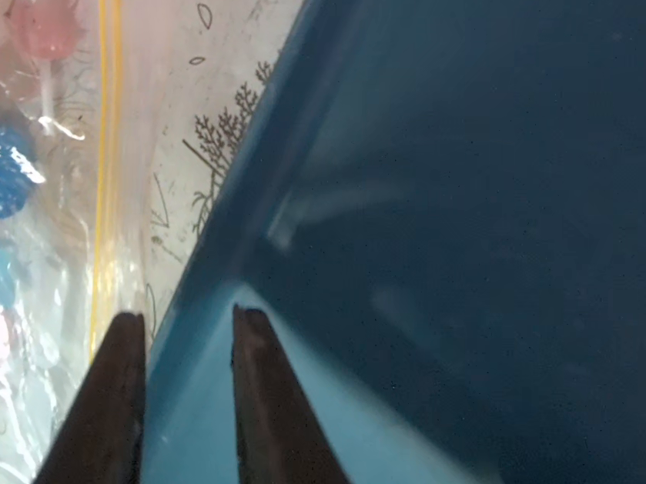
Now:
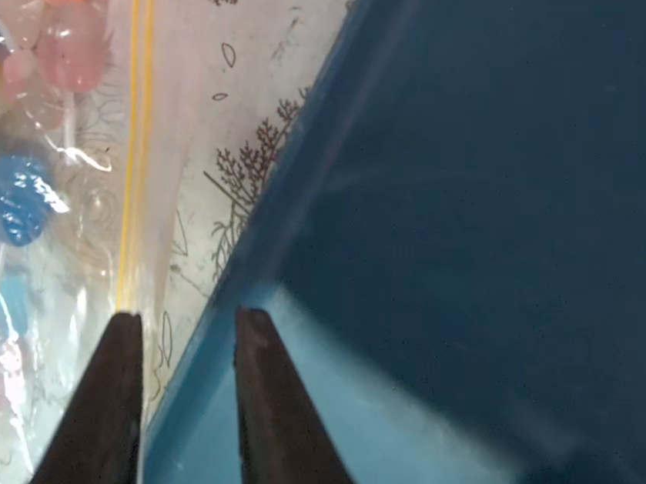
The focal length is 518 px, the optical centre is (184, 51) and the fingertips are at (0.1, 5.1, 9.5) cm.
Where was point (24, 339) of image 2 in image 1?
[9, 311]
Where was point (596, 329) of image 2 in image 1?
[593, 310]
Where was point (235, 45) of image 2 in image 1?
[212, 5]
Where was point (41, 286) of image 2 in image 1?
[28, 259]
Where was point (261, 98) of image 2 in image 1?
[239, 61]
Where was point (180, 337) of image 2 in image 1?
[161, 309]
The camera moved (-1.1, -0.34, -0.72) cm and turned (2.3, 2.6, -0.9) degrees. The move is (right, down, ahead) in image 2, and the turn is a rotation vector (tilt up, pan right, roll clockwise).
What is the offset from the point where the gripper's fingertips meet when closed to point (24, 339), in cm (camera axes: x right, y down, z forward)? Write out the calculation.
In image 1: (9, 311)
Lens distortion: small
Without the rotation = (9, 311) rotated by (-2.3, -2.6, 0.9) degrees = (-26, 339)
Parallax in x = -26 − 24 = -50 px
Pixels from centre = -26 − 184 = -210 px
Depth = (focal length × move right − pixels from centre × move ahead) / parallax = (518 × (-1.1) − (-210) × (-0.72)) / (-50) = (-569.8 − 151.2) / (-50) = -721 / (-50) = 14.4 cm
Right of the camera ≈ -4.5 cm
Down from the camera ≈ 7.5 cm
Offset = (right, down, depth) − fingertips = (-4.5, 7.5, 14.4) − (0.1, 5.1, 9.5) = (-4.6, 2.4, 4.9) cm
Is that point where the fingertips would close? no
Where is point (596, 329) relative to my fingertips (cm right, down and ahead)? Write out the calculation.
In image 1: (593, 310)
Lens distortion: small
Without the rotation = (593, 310) rotated by (-2.3, -2.6, 0.9) degrees = (560, 333)
Parallax in x = 560 − 596 = -36 px
Pixels from centre = 560 − 184 = 376 px
Depth = (focal length × move right − pixels from centre × move ahead) / parallax = (518 × (-1.1) − 376 × (-0.72)) / (-36) = (-569.8 − (-270.72)) / (-36) = -299.08 / (-36) = 8.3 cm
Right of the camera ≈ 6.6 cm
Down from the camera ≈ 4.2 cm
Offset = (right, down, depth) − fingertips = (6.6, 4.2, 8.3) − (0.1, 5.1, 9.5) = (6.5, -0.9, -1.2) cm
Is that point where the fingertips would close? no
